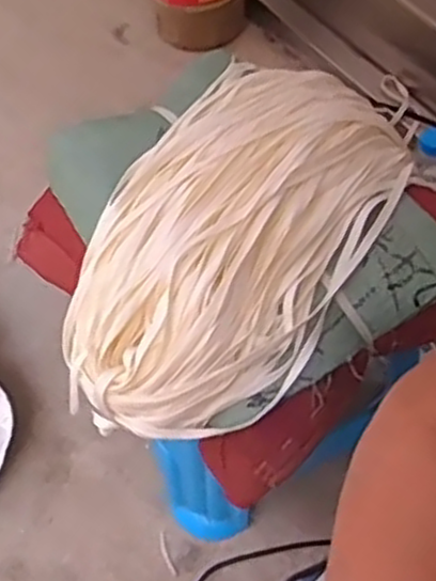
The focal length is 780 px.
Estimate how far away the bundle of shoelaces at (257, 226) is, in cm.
67.8
